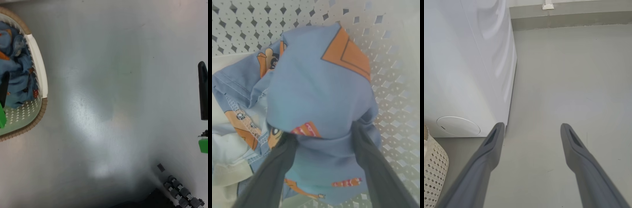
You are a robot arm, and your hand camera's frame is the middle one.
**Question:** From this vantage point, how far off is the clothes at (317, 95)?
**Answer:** around 3.1 in

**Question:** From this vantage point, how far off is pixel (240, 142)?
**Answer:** around 5.6 in

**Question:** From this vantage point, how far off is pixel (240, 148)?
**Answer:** around 5.6 in

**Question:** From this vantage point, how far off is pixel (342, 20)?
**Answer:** around 4.8 in

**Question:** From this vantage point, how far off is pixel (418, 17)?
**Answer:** around 3.4 in

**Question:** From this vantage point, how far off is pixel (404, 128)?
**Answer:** around 4.7 in

